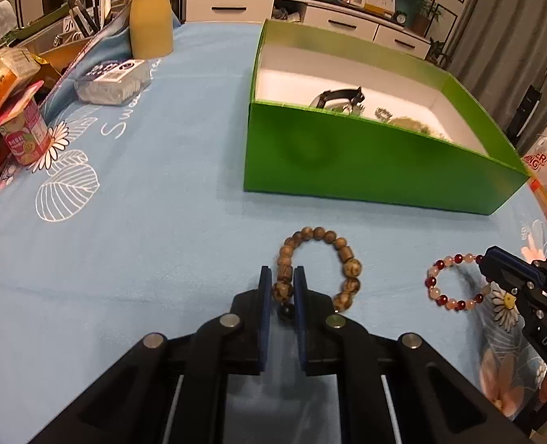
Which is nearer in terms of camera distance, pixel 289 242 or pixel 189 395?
pixel 189 395

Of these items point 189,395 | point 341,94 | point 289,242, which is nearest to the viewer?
point 189,395

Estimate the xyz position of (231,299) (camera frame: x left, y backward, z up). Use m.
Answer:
(0.024, -0.134, -0.044)

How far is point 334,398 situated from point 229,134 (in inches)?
8.31

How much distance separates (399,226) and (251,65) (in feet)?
0.89

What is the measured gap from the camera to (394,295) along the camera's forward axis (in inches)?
5.76

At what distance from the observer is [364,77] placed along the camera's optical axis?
27.5cm

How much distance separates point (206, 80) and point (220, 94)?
41 millimetres

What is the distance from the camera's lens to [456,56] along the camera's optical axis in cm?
163.0

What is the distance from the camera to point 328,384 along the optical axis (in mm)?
114

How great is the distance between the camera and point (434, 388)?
47 millimetres

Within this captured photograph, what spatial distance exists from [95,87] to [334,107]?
273mm

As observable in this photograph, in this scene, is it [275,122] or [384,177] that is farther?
[384,177]

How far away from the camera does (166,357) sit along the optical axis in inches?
2.58

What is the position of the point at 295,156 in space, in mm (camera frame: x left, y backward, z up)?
(-13, -144, 39)

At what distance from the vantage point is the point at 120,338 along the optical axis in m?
0.11

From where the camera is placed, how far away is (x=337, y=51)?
0.807 feet

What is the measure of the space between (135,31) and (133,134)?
0.21 metres

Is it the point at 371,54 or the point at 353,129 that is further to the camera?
the point at 371,54

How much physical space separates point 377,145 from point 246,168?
0.269ft

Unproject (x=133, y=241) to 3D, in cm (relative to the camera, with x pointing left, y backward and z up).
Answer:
(9.1, -14.1, -1.3)

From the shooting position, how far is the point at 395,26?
1.34 metres

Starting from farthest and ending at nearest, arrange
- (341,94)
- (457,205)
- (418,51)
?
(418,51) → (341,94) → (457,205)
